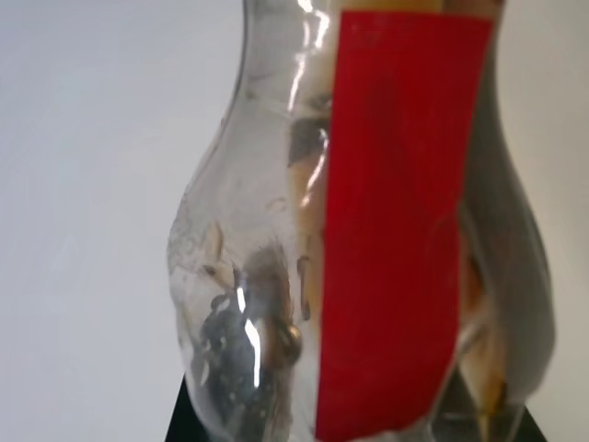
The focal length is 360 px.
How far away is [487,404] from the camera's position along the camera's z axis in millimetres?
61

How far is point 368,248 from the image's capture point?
6.30 inches

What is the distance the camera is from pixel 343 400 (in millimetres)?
61

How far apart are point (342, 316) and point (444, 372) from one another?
0.064m

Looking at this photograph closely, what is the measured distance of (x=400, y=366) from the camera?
0.069 metres

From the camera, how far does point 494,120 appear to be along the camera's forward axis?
208mm

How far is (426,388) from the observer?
0.206 ft

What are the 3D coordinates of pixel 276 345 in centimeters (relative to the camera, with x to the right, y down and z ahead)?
(-0.3, 2.1, 6.3)

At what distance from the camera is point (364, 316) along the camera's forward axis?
12.9 centimetres

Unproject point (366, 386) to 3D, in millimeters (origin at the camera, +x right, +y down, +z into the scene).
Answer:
(12, 29, 64)

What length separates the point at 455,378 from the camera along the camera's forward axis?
6.3 cm

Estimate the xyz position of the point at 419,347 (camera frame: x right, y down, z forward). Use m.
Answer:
(0.031, 0.031, 0.092)

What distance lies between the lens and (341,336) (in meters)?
0.095
